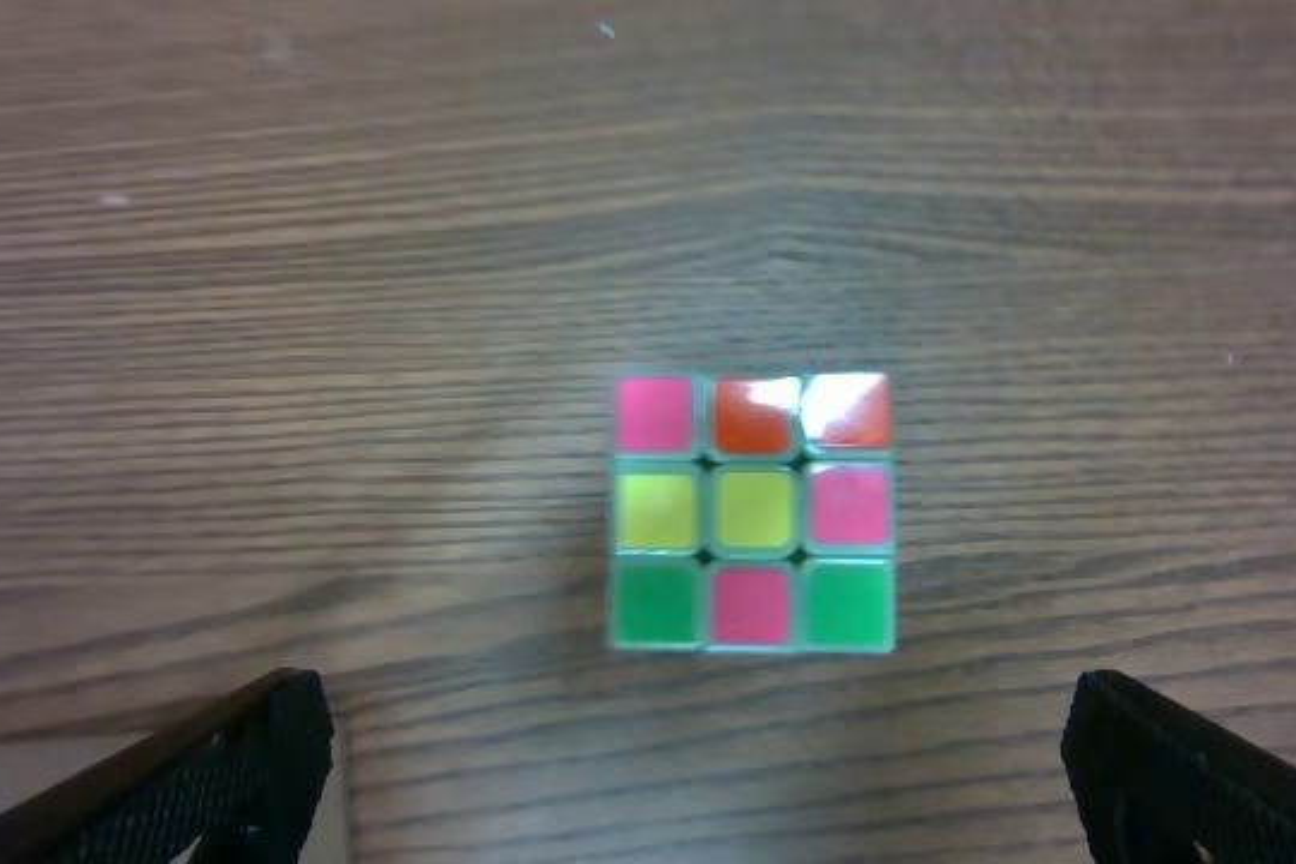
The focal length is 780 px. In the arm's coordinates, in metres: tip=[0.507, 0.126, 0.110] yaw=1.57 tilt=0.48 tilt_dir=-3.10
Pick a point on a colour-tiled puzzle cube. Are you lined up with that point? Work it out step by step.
Colour-tiled puzzle cube: pixel (752, 488)
Going straight down, the gripper lands at: (690, 622)
Error right in the picture ≈ 0.012 m
Error up in the picture ≈ 0.026 m
Picture right, in the arm's axes = (cos(yaw), sin(yaw)) = (cos(1.57), sin(1.57)) = (0.001, 1.000)
Picture up, in the arm's axes = (-sin(yaw), cos(yaw)) = (-1.000, 0.001)
Move = error right × picture right + error up × picture up = 0.012 × (0.001, 1.000) + 0.026 × (-1.000, 0.001) = (-0.026, 0.012) m
Goal = tip + move = (0.507, 0.126) + (-0.026, 0.012) = (0.481, 0.138) m
Length of the move = √((-0.026)² + 0.012²) = 0.029 m
Lined up (within 0.02 m)? 0.029 ≥ 0.02, so no
